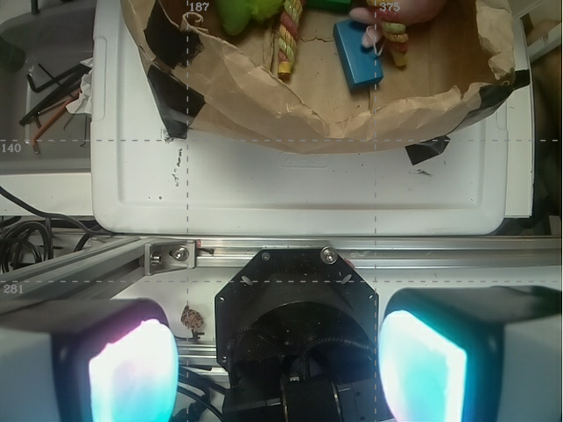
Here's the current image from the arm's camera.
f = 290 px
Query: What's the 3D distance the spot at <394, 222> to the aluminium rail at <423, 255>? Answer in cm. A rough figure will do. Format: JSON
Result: {"value_cm": 4}
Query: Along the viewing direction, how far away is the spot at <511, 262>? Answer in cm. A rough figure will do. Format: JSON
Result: {"value_cm": 27}
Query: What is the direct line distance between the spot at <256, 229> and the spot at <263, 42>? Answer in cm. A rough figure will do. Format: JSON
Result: {"value_cm": 18}
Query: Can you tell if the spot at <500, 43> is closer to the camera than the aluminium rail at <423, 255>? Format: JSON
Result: {"value": true}
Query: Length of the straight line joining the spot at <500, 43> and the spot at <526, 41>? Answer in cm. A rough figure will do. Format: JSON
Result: {"value_cm": 18}
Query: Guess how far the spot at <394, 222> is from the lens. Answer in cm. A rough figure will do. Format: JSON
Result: {"value_cm": 27}
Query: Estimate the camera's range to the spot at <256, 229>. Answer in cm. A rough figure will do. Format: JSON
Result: {"value_cm": 27}
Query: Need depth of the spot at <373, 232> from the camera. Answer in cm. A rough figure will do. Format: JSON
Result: {"value_cm": 27}
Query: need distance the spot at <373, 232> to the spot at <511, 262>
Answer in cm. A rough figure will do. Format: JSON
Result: {"value_cm": 14}
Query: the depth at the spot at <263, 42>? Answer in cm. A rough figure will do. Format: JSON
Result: {"value_cm": 28}
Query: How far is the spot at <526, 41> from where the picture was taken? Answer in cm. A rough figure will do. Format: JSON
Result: {"value_cm": 27}
